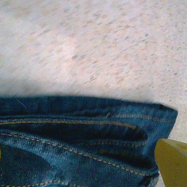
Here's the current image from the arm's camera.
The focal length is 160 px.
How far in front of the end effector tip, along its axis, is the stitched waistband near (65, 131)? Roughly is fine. It's 3 centimeters.
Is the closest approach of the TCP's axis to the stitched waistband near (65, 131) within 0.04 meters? Yes.
